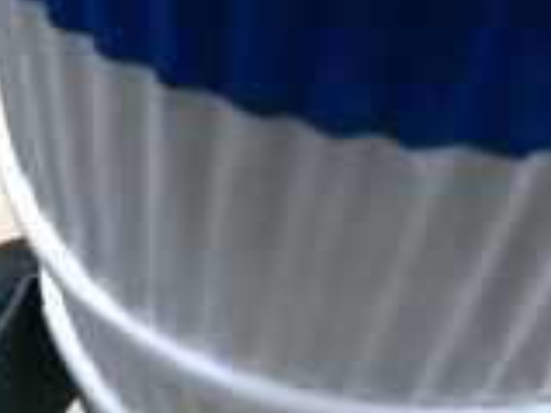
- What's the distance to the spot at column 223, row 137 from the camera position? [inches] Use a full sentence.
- The z-distance from the camera to the spot at column 223, row 137 is 1.6 inches.
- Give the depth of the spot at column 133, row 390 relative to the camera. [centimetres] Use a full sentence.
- The camera sees the spot at column 133, row 390 at a depth of 6.0 centimetres.
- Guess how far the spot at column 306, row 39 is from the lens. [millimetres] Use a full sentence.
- The spot at column 306, row 39 sits 36 millimetres from the camera.
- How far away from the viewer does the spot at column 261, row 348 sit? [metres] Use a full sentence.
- The spot at column 261, row 348 appears at a camera distance of 0.049 metres.
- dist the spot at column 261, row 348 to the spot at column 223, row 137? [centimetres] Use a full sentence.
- Measured in 3D, the distance from the spot at column 261, row 348 to the spot at column 223, row 137 is 1.6 centimetres.
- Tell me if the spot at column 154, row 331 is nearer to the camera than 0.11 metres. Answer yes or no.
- yes
